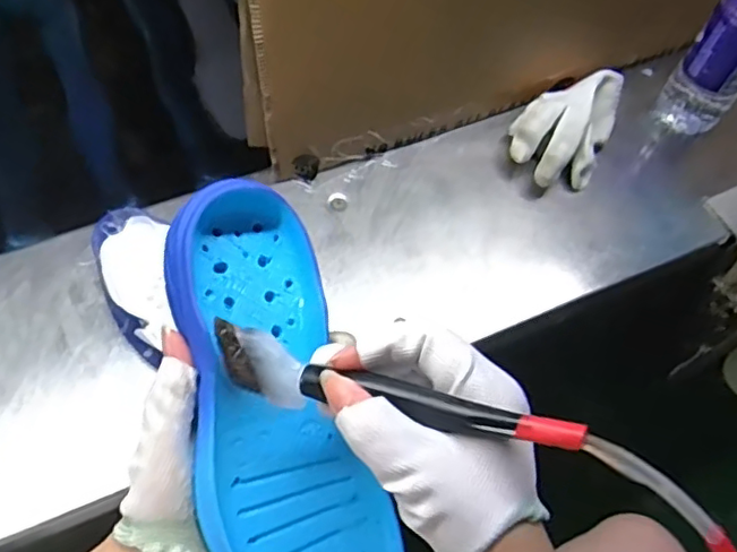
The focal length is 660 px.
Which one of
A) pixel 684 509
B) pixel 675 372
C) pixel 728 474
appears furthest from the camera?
pixel 728 474

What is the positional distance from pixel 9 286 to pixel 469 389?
43.7 centimetres

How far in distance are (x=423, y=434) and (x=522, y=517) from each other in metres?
0.051

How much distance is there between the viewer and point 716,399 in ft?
4.525

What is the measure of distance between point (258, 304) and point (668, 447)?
1.350 meters

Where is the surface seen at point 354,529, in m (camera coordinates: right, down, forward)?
(-0.007, 0.129, 0.332)

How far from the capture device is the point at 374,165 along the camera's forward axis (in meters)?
0.630

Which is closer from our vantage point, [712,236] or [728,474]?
[712,236]

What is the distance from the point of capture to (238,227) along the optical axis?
1.136ft

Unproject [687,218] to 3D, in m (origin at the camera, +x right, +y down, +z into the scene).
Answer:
(0.298, -0.053, 0.624)

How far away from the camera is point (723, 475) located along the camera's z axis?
4.265 feet

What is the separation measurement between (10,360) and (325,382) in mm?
353

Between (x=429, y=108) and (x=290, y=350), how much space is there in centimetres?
36.7

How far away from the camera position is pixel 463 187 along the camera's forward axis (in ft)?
2.060

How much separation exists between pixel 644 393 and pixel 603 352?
96 millimetres

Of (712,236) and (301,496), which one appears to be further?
(712,236)

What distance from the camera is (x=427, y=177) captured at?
2.071 ft

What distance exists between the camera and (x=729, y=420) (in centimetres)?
133.6

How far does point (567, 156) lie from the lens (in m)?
0.596

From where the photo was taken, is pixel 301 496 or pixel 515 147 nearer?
pixel 301 496

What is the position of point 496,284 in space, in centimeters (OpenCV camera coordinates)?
(11.1, 0.7, 57.5)

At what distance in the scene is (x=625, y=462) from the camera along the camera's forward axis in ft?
0.836

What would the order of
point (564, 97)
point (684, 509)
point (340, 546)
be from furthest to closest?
1. point (564, 97)
2. point (340, 546)
3. point (684, 509)
